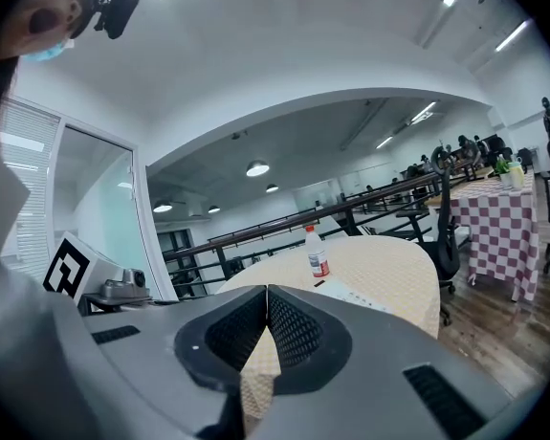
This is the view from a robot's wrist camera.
<question>Camera distance of point <263, 110>? (Unit: meters)</question>
<answer>Depth: 1.28m.</answer>
<question>what is distance between point <361, 108> and point <263, 110>
(Unit: meters)</question>
<answer>They're about 4.09m apart.</answer>
<question>What's farther from the viewpoint: point <375, 239> or the telephone near <356, 298>?</question>
<answer>That would be point <375, 239>.</answer>
<question>If you measured straight from point <338, 104> to the telephone near <356, 298> with a ruler, what would you get? (Unit: meters)</question>
<answer>Best guess: 4.64m.</answer>
<question>Measured from the camera, is point <152, 111> farther than point <339, 272>? Return a boolean.</question>
<answer>True</answer>
